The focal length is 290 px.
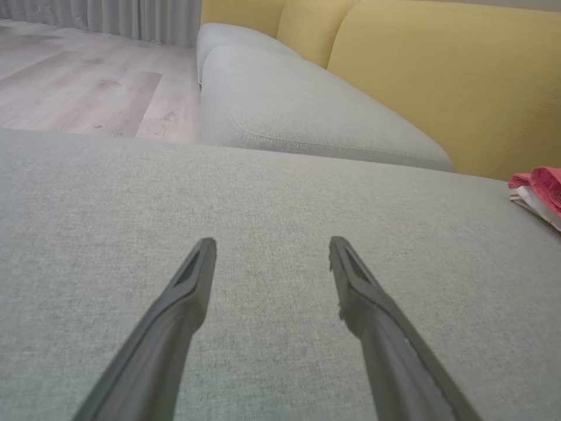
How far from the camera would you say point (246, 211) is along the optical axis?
23.3 centimetres

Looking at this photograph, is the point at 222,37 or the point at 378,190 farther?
the point at 222,37

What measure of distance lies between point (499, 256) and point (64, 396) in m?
0.333

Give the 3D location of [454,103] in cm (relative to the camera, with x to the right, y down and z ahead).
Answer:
(45.3, -27.9, 75.4)

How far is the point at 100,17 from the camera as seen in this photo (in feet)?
9.261

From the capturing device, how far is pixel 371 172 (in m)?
0.384

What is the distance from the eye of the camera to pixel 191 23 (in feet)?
9.938

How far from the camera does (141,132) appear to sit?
3.908 feet

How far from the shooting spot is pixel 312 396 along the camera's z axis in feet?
0.431

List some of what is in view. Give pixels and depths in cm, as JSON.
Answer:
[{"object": "yellow backrest", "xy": [452, 76], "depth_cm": 77.2}]

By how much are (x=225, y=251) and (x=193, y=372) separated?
8.1cm

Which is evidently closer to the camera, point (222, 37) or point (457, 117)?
point (457, 117)

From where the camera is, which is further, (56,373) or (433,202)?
(433,202)

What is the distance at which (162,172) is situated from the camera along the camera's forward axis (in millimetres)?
260

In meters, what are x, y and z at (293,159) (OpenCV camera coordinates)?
(0.016, -0.063, 0.360)

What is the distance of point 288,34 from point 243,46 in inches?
40.51

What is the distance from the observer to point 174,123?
1.337 m

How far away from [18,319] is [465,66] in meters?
0.953
